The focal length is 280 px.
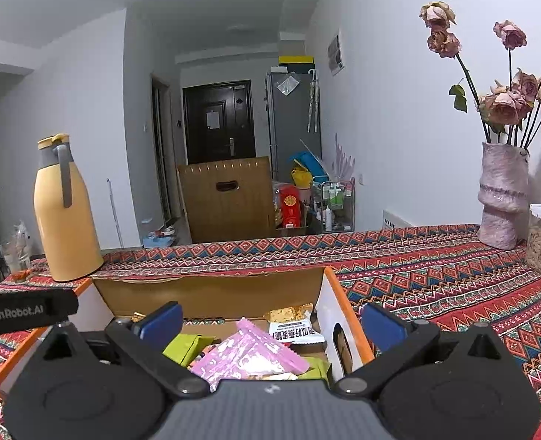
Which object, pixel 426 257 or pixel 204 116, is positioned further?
pixel 204 116

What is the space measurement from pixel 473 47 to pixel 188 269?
3.407 ft

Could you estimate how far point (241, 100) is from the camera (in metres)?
4.467

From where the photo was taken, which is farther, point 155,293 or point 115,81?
point 115,81

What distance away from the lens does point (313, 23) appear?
254.1cm

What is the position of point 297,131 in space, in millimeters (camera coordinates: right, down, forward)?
(300, -983, 2939)

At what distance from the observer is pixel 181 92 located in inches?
170.73

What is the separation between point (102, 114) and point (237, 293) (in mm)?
2843

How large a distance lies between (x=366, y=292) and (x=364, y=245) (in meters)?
0.199

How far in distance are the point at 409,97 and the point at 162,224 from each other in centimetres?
317.3

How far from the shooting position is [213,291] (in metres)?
0.330

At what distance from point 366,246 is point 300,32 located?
3687 millimetres

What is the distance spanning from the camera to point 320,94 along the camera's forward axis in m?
2.756

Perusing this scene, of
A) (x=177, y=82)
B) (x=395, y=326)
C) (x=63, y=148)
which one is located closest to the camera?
(x=395, y=326)

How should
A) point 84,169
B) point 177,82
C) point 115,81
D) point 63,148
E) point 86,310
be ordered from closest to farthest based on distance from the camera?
1. point 86,310
2. point 63,148
3. point 115,81
4. point 84,169
5. point 177,82

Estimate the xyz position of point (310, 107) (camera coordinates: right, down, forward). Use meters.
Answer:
(0.444, -1.260, 2.876)

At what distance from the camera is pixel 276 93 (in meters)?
2.815

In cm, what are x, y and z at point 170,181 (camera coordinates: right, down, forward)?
(-147.0, -58.1, 385.8)

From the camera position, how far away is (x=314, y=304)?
1.109ft

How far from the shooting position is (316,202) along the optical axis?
2121 mm

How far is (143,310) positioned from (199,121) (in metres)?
4.697

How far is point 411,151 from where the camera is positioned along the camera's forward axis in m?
1.134

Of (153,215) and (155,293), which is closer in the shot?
(155,293)
